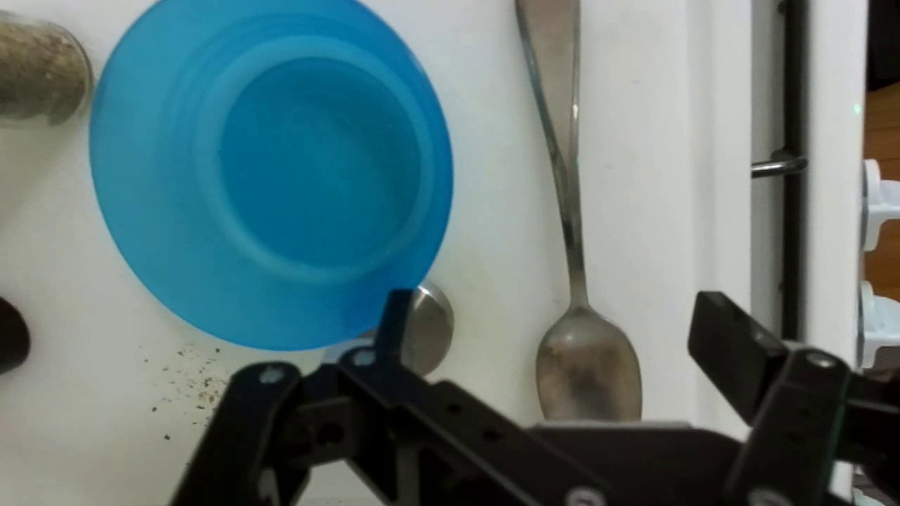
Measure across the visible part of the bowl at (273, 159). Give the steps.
Actual size ≈ 13.5 cm
Edge pixels: (93, 174), (452, 174)
Size in the image = 452 - 93 = 359 px
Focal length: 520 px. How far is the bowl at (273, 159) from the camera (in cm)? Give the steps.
Depth = focal length · actual size / size in the image = 520 · 13.5 / 359 = 19.6 cm
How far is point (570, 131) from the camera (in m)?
0.193
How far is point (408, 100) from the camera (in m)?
0.198
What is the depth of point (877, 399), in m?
0.111
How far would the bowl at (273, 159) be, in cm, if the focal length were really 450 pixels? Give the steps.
Depth = focal length · actual size / size in the image = 450 · 13.5 / 359 = 16.9 cm
